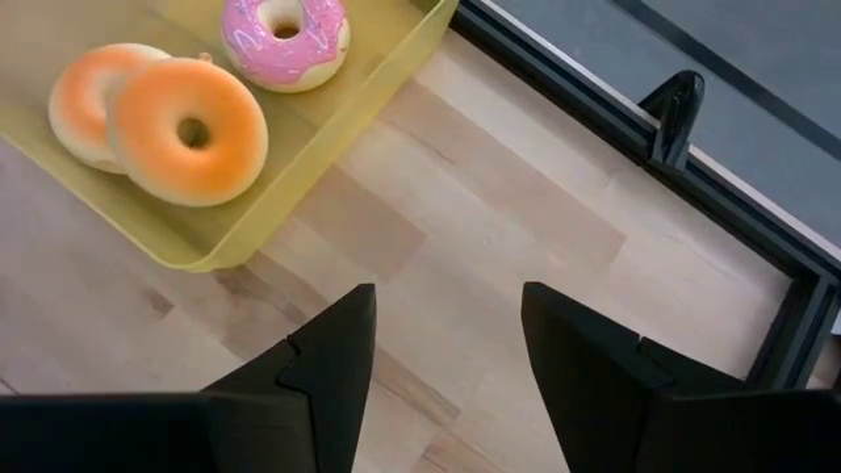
(1) To point the jaws dead-on at the black frame rail, how much should they move horizontally and vertically in the tool frame? A rough figure will do.
Solution: Right 154 millimeters; up 9 millimeters
